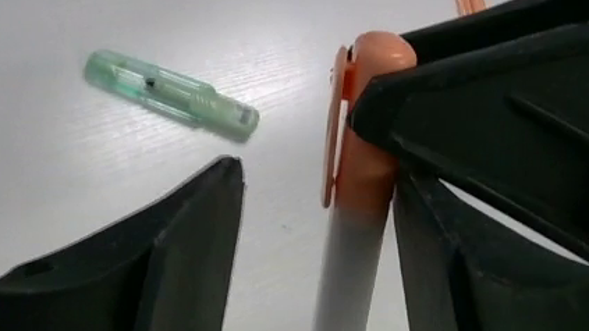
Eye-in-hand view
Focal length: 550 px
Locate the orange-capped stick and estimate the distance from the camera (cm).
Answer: 359,168, 13.5 cm
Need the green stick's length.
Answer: 12.0 cm
